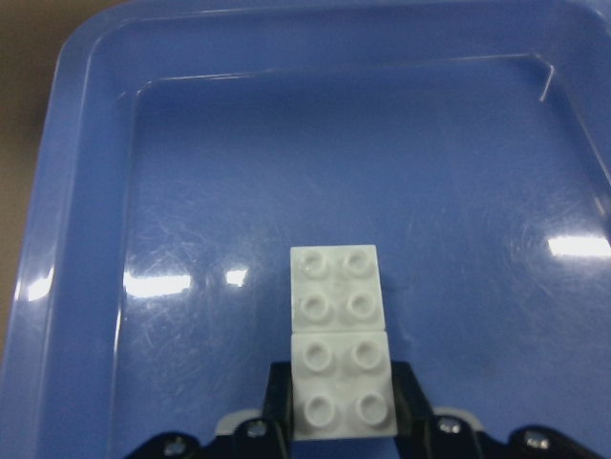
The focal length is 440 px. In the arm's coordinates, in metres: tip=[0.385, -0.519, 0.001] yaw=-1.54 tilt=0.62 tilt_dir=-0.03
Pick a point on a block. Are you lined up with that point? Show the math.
Block: at (336, 292)
Spot straight below the gripper: (340, 389)
Offset right in the image ≈ -0.002 m
Offset up in the image ≈ 0.030 m
Image right, in the arm's axes = (cos(yaw), sin(yaw)) = (cos(-1.54), sin(-1.54)) = (0.031, -1.000)
Image up, in the arm's axes = (-sin(yaw), cos(yaw)) = (1.000, 0.031)
Move = offset right · image right + offset up · image up = -0.002 · (0.031, -1.000) + 0.030 · (1.000, 0.031) = (0.030, 0.003) m
Target = tip + move = (0.385, -0.519) + (0.030, 0.003) = (0.415, -0.516) m
Distance to move = √(0.030² + 0.003²) = 0.030 m
Lined up (within 0.02 m)? 0.030 ≥ 0.02, so no
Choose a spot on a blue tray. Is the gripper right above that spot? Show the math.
Blue tray: at (221, 134)
Spot straight below the gripper: (340, 389)
Offset right in the image ≈ -0.051 m
Offset up in the image ≈ 0.117 m
Image right, in the arm's axes = (cos(yaw), sin(yaw)) = (cos(-1.54), sin(-1.54)) = (0.031, -1.000)
Image up, in the arm's axes = (-sin(yaw), cos(yaw)) = (1.000, 0.031)
Move = offset right · image right + offset up · image up = -0.051 · (0.031, -1.000) + 0.117 · (1.000, 0.031) = (0.115, 0.055) m
Target = tip + move = (0.385, -0.519) + (0.115, 0.055) = (0.500, -0.464) m
Distance to move = √(0.115² + 0.055²) = 0.127 m
Lined up (within 0.02 m)? 0.127 ≥ 0.02, so no
